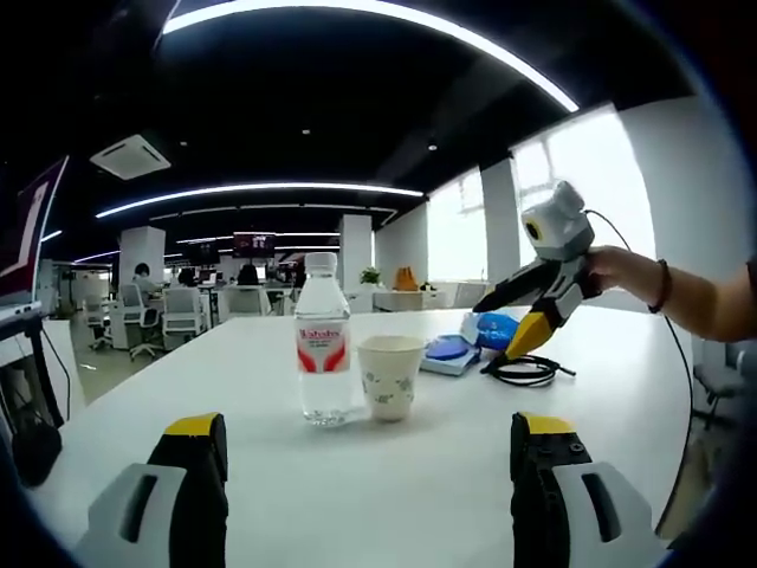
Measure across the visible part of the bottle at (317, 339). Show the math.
Actual size ≈ 4.9 cm
Opposite edges: (295, 340), (347, 338)
Apparent size = √((347 − 295)² + (340 − 338)²) = 52 px
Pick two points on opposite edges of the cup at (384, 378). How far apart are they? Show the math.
Actual size ≈ 5.5 cm
Opposite edges: (361, 378), (414, 378)
Apparent size = 414 − 361 = 53 px
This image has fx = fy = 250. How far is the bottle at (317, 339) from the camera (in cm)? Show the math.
Distance = focal length × actual size / apparent size = 250 × 4.9 / 52 = 23.6 cm
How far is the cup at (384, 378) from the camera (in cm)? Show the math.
Distance = focal length × actual size / apparent size = 250 × 5.5 / 53 = 25.9 cm
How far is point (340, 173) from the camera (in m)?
3.895
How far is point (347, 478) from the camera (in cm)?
16.2
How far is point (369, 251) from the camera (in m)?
5.824
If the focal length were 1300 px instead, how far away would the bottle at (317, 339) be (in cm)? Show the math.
Distance = focal length × actual size / apparent size = 1300 × 4.9 / 52 = 122.5 cm
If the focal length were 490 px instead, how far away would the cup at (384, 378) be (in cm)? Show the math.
Distance = focal length × actual size / apparent size = 490 × 5.5 / 53 = 50.8 cm
